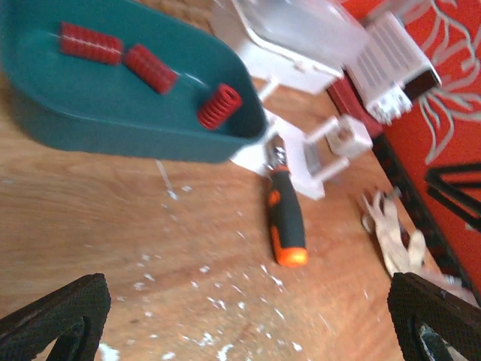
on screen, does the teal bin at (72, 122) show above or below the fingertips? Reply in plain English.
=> In the camera image, the teal bin at (72, 122) is above the fingertips.
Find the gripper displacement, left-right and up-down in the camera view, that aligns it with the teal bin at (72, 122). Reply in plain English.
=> Shift 12.5 cm to the left and 2.2 cm up.
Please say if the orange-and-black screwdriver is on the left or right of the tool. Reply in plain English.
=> Easy: right.
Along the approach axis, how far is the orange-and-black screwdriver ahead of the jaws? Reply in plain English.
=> Approx. 20.5 cm.
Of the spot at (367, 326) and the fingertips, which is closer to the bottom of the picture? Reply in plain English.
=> The spot at (367, 326) is nearer the bottom of the picture than the fingertips.
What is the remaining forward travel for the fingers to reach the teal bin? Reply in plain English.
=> Approximately 13.2 cm.
